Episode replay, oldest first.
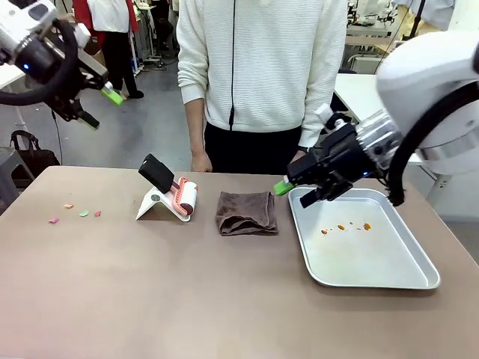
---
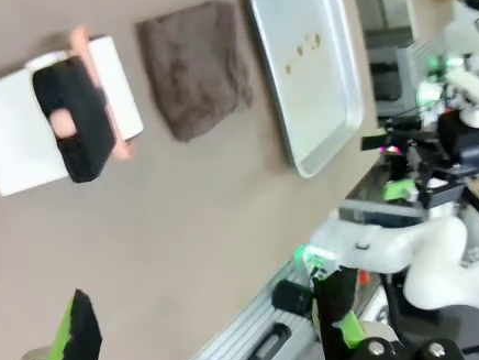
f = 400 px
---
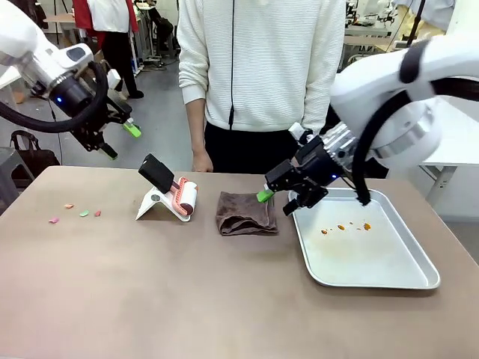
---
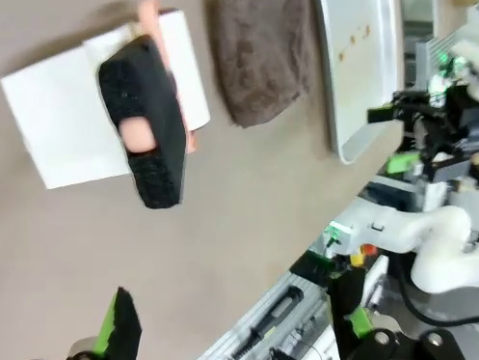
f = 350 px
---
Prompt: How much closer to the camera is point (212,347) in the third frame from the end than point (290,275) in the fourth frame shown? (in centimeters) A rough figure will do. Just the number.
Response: 13

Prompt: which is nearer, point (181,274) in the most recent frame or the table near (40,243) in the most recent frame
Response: table near (40,243) in the most recent frame

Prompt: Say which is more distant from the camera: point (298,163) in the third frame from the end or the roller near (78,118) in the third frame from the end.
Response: point (298,163) in the third frame from the end

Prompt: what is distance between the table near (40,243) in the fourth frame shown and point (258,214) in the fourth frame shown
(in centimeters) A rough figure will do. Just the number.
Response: 30

